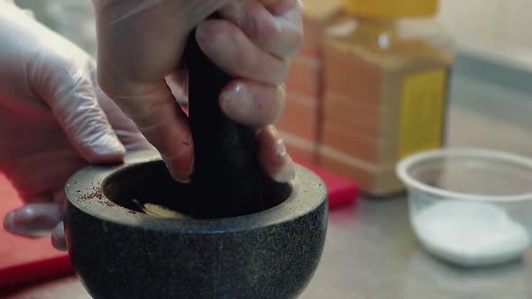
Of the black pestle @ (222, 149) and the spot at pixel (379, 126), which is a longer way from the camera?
The spot at pixel (379, 126) is deeper.
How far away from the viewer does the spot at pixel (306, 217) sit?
0.55 m.
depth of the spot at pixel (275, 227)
That's 0.54 m.
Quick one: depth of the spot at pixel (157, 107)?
Its depth is about 0.56 m.
